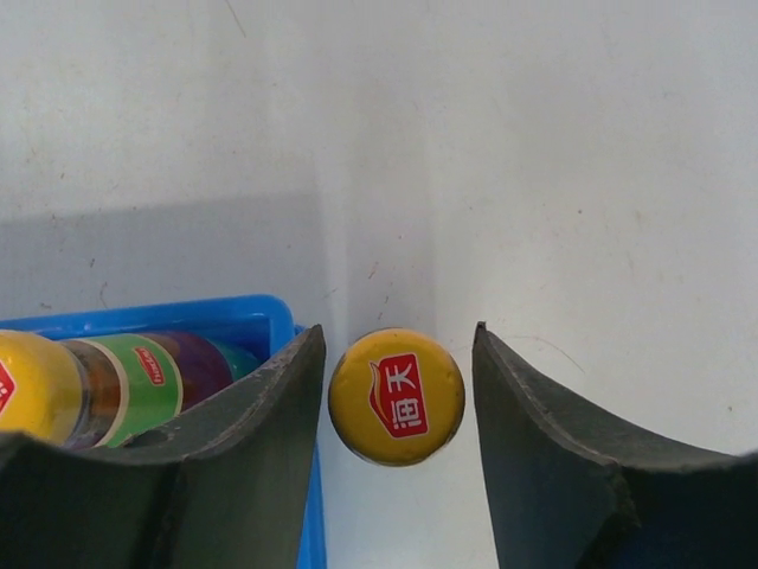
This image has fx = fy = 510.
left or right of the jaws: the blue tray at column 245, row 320 left
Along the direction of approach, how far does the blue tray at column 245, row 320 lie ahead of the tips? roughly 5.1 cm
